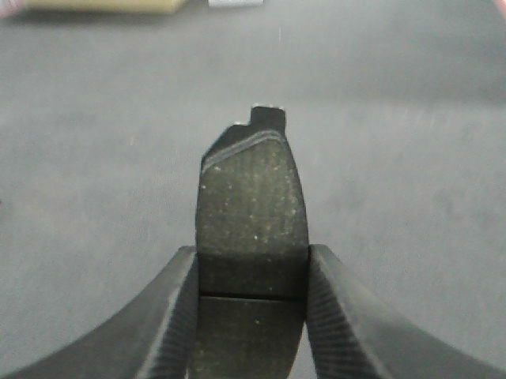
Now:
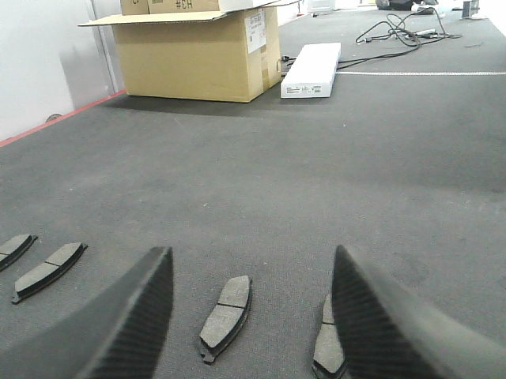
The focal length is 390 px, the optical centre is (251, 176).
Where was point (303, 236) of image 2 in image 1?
hidden
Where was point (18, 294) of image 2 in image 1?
out of view
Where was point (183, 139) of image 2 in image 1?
[100, 61]
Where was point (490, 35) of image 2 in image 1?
out of view
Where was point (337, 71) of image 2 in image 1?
out of view
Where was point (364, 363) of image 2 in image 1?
on the gripper
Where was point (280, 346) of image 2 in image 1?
hidden
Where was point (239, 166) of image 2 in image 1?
[168, 90]
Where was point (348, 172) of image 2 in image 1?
[285, 90]
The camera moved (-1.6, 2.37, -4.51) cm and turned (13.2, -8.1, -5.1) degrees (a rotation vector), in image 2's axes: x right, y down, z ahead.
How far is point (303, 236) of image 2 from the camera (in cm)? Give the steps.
Match in image 1: hidden, so can't triangulate
Depth by eye ≈ 54.5 cm
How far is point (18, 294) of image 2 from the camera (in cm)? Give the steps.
Match in image 1: out of view, so can't triangulate
Depth by eye ≈ 48.3 cm
